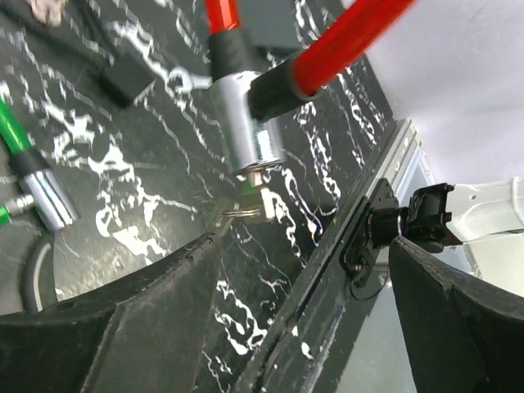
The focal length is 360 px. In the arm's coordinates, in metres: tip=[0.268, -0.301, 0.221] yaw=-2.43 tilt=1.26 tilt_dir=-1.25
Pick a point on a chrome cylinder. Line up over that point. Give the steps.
Chrome cylinder: at (253, 146)
Where the gripper would land: (105, 255)
Offset right in the image ~ -0.025 m (measured parallel to the ground, though from here the point appears right of the landing spot)
Offset up in the image ~ 0.037 m
Image right, in the arm's axes = (cos(yaw), sin(yaw)) = (cos(-2.43), sin(-2.43)) = (-0.757, -0.653)
Image up, in the arm's axes = (-sin(yaw), cos(yaw)) = (0.653, -0.757)
Move = offset right * image right + offset up * image up = -0.025 * (-0.757, -0.653) + 0.037 * (0.653, -0.757) = (0.043, -0.012) m
Target = tip + move = (0.268, -0.301) + (0.043, -0.012) = (0.311, -0.313) m
Length of the move = sqrt(0.043**2 + (-0.012)**2) = 0.045 m
Lined up to begin with (within 0.02 m)? 0.045 >= 0.02, so no
